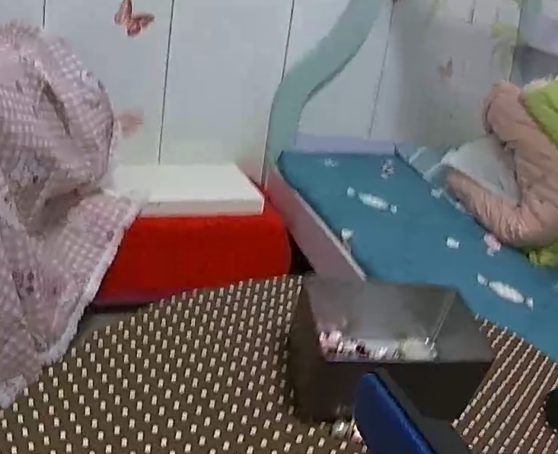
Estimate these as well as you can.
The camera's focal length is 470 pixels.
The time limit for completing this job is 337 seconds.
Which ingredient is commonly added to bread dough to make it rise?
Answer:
Yeast
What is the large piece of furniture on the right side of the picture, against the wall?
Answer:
A bed
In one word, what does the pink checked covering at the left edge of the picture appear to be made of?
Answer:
Fabric
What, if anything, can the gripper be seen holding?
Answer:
Nothing visible
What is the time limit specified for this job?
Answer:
337 seconds
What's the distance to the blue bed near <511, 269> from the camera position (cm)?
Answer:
123 centimetres.
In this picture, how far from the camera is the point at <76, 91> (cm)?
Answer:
105 centimetres.
